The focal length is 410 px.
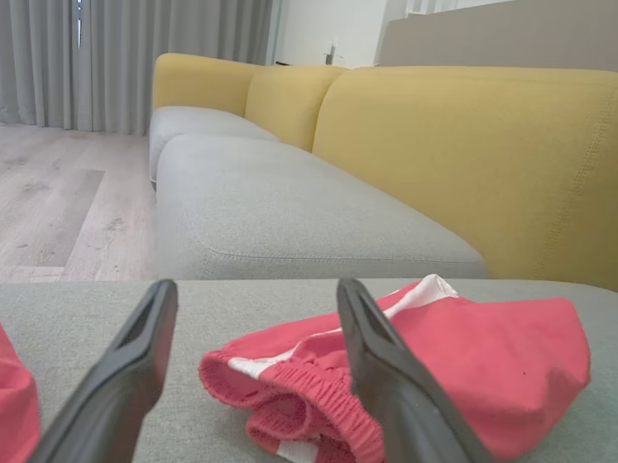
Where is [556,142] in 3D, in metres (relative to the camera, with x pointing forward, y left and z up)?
(0.743, -0.414, 0.148)

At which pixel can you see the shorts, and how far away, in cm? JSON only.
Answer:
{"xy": [481, 369], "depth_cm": 26.2}

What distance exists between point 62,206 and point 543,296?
1597 millimetres

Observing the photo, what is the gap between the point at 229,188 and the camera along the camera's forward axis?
2.635 feet

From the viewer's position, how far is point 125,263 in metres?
1.165

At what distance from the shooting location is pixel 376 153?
1243mm

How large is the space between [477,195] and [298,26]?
7.646 feet

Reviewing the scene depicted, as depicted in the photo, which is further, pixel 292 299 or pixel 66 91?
pixel 66 91

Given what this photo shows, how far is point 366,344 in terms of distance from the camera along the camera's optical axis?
85mm

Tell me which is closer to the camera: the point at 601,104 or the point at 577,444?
the point at 577,444

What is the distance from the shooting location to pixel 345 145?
143.1cm

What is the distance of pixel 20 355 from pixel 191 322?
12.2 centimetres

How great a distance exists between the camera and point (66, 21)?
2.844 meters

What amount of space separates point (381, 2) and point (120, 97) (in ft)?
7.329

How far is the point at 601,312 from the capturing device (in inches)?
20.76

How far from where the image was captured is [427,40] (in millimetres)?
1582

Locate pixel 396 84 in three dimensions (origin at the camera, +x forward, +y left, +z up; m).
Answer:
(1.228, -0.246, 0.418)

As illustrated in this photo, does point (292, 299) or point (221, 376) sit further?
point (292, 299)
